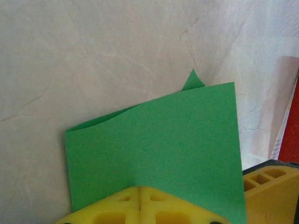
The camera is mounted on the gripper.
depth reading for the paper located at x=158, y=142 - 93 millimetres
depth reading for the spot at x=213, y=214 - 68 millimetres
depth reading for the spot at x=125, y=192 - 82 millimetres
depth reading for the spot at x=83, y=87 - 64 millimetres
